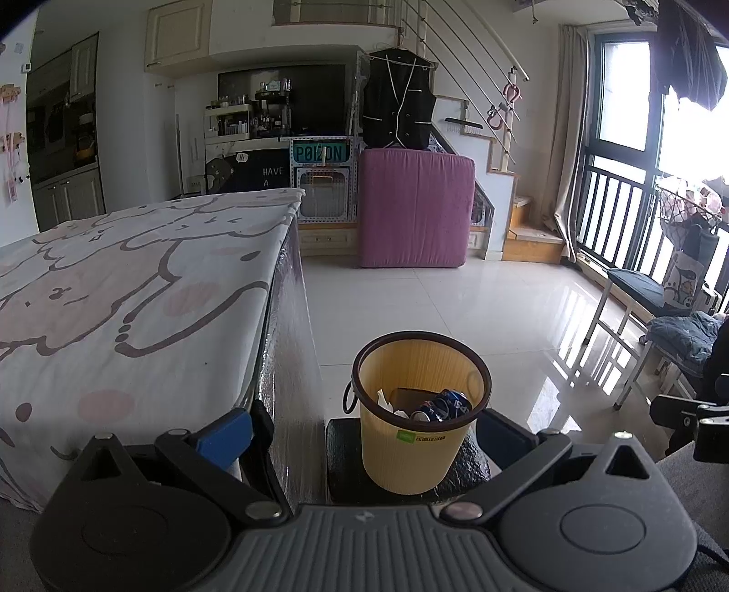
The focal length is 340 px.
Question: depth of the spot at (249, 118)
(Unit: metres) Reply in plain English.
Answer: From the lens, the spot at (249, 118) is about 1.870 metres away.

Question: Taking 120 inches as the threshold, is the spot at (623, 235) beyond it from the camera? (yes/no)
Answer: no

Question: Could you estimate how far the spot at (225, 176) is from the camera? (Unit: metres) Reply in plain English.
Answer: From where the picture was taken, the spot at (225, 176) is about 2.010 metres away.

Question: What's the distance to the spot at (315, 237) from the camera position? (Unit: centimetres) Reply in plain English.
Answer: From where the picture was taken, the spot at (315, 237) is about 224.6 centimetres away.

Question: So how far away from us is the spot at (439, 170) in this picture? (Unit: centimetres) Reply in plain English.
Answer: The camera sees the spot at (439, 170) at a depth of 189.7 centimetres.

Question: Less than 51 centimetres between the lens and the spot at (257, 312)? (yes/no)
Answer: yes

